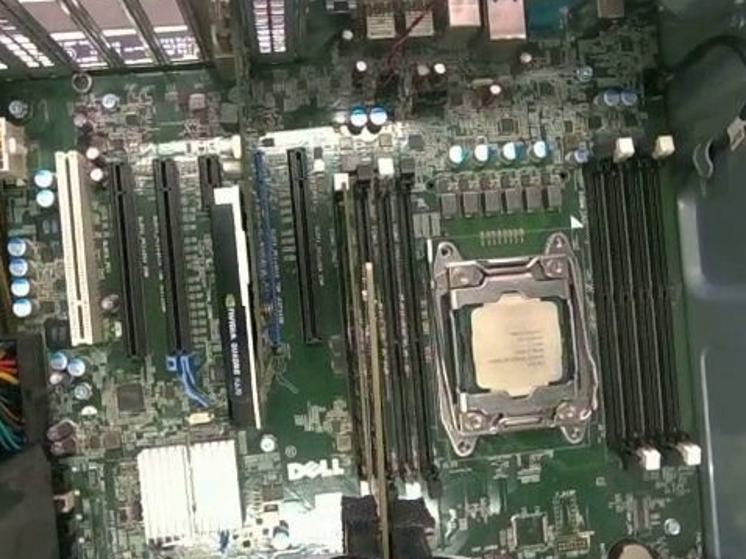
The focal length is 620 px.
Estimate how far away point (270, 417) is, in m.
0.29
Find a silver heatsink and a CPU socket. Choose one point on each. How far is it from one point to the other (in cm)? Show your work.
Silver heatsink: at (192, 492), depth: about 27.9 cm
CPU socket: at (517, 345), depth: about 29.3 cm
Difference across the image: about 16.5 cm
Depth difference = 29.3 - 27.9 = 1.4 cm
Distance = sqrt(difference across the image^2 + depth difference^2) = sqrt(16.5^2 + 1.4^2) = 16.6 cm
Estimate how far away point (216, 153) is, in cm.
28.2
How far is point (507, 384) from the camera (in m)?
0.29
